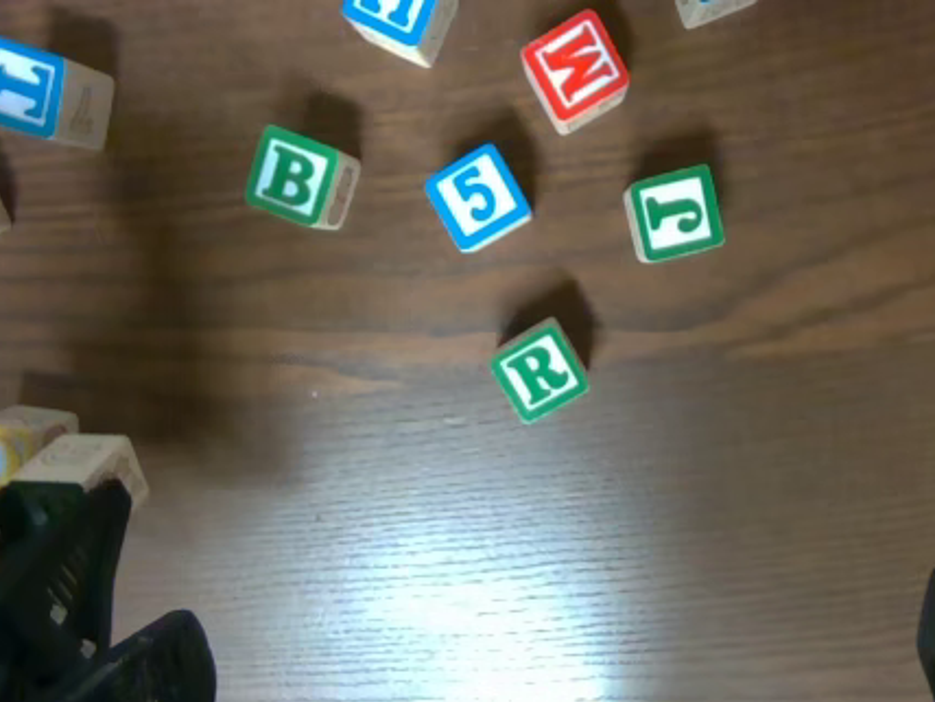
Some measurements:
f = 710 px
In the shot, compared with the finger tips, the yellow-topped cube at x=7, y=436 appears higher.
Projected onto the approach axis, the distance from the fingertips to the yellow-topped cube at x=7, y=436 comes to 0.180 metres.
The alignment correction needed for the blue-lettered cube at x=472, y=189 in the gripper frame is 0.027 metres to the left and 0.030 metres up.
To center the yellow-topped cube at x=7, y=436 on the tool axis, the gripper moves 0.219 metres to the left and 0.065 metres down.
